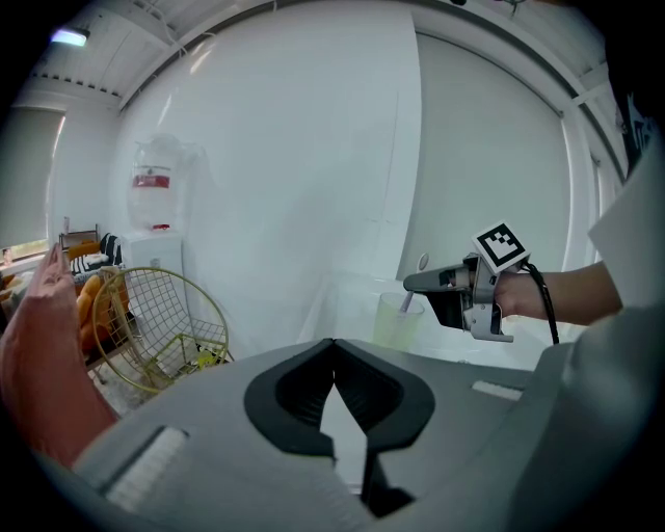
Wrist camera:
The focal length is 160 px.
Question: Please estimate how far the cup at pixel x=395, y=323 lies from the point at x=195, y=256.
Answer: 93.3 cm.

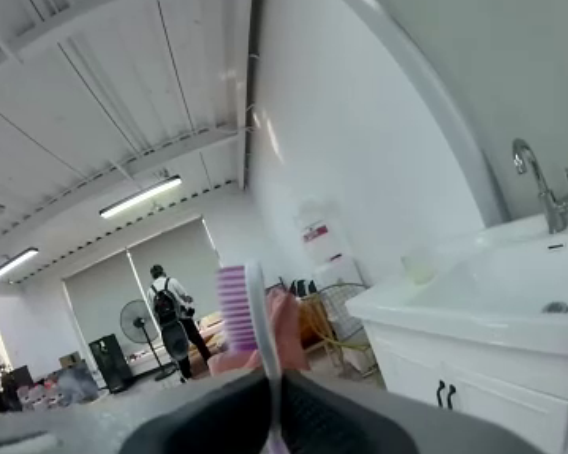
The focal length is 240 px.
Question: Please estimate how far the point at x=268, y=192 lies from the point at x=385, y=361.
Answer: 295.1 cm.

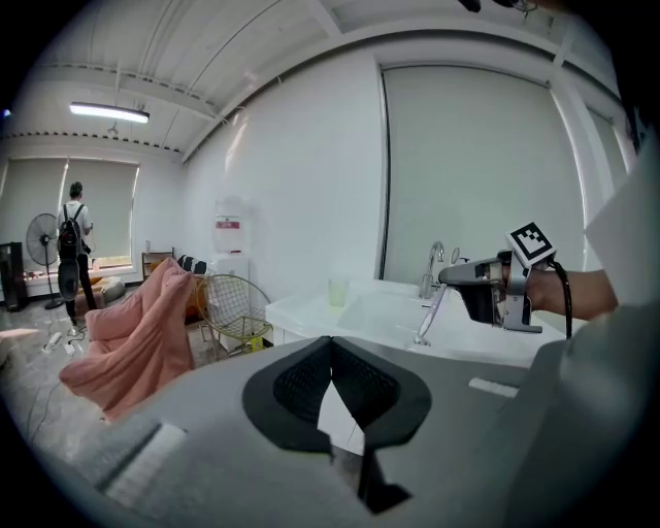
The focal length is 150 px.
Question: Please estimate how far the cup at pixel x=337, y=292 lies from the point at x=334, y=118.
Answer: 113.1 cm.

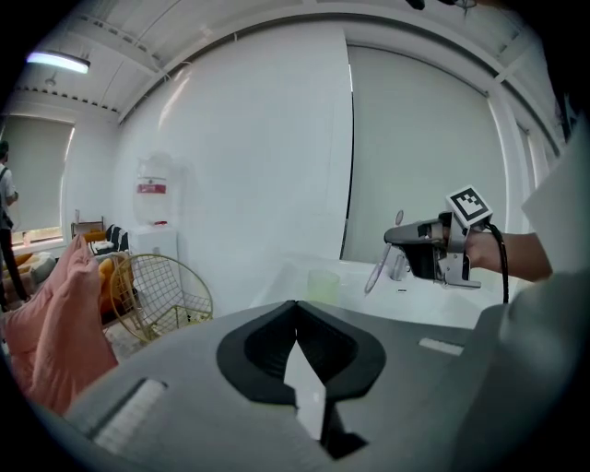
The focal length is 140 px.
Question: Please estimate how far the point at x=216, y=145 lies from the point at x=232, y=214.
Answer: 45.7 cm.

